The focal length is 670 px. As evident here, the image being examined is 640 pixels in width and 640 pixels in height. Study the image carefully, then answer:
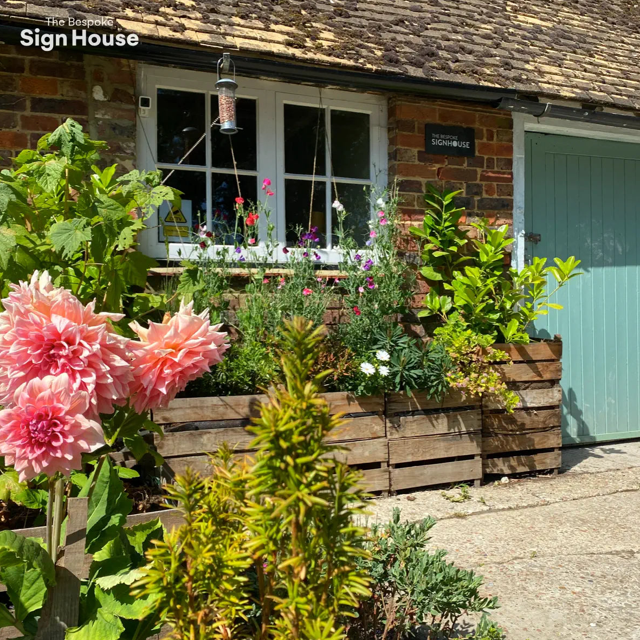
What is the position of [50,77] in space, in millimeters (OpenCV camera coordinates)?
(-1683, -1514, 4155)

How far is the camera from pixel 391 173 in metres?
5.13

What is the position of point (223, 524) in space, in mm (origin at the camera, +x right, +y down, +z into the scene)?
(-183, 388, 1265)

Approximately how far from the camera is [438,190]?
5.18m

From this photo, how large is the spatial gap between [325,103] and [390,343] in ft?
6.44

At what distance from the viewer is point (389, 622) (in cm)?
192

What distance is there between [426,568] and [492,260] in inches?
129

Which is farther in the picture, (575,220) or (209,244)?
(575,220)

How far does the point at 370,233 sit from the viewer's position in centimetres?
482

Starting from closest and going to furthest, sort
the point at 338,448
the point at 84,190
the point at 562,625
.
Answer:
the point at 338,448, the point at 84,190, the point at 562,625

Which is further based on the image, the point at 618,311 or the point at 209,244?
the point at 618,311

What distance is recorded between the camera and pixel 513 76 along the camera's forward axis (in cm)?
519

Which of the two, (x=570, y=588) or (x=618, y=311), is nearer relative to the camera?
(x=570, y=588)

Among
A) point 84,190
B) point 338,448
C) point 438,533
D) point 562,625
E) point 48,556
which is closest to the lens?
point 338,448

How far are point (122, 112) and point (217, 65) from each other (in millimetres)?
682

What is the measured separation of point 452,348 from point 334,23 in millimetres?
2604

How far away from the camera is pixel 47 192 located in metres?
2.22

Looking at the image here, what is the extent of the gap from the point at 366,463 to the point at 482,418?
0.97 m

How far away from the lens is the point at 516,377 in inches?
188

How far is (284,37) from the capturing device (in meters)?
4.58

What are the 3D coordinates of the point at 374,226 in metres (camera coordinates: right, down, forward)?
(0.40, -0.68, 4.87)

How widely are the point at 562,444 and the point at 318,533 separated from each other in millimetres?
5309

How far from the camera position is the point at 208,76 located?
4679 millimetres
